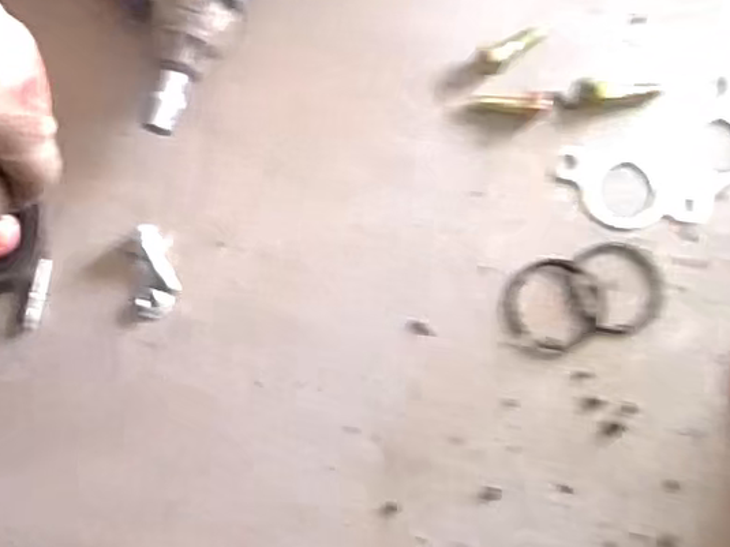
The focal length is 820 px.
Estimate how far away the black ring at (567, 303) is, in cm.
54.0
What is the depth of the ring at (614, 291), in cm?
54.3
